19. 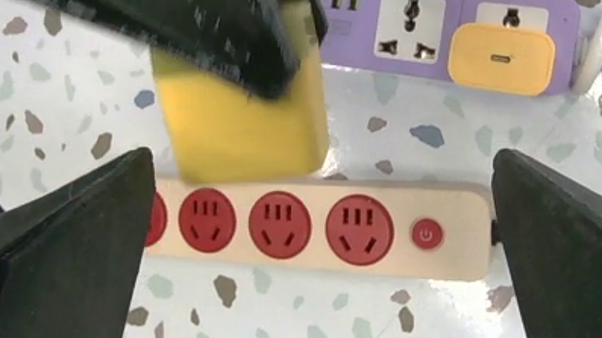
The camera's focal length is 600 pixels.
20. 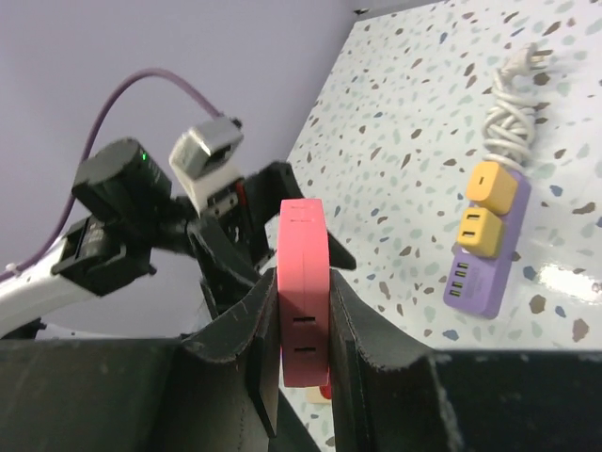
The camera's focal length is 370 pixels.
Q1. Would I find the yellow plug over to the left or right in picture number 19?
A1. Right.

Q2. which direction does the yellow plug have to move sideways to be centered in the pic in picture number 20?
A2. Left.

